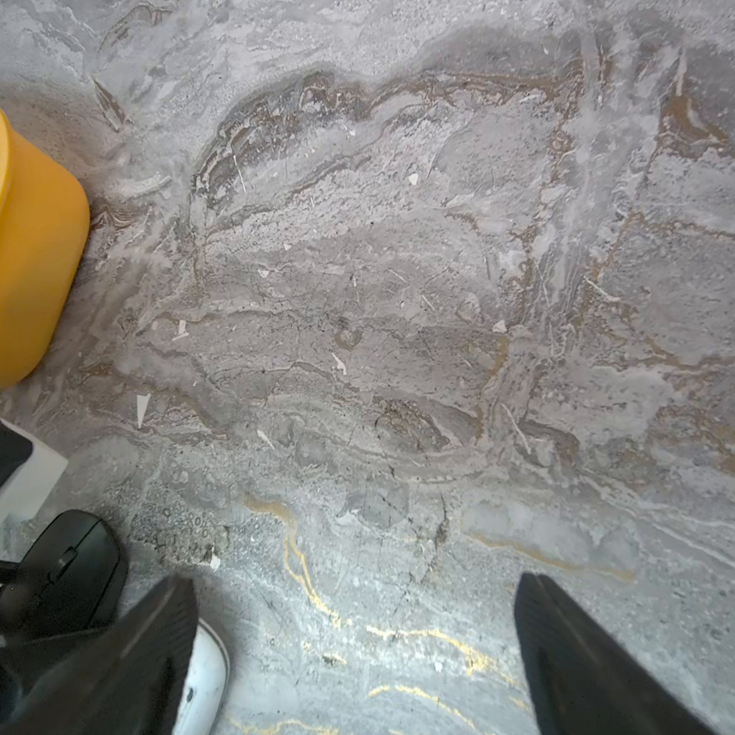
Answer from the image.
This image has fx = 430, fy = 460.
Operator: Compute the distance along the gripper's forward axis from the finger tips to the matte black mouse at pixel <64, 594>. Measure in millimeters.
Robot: 80 mm
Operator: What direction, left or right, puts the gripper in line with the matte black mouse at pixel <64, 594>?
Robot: left
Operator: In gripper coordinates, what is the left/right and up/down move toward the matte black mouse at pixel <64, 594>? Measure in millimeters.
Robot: 152 mm left, 112 mm down
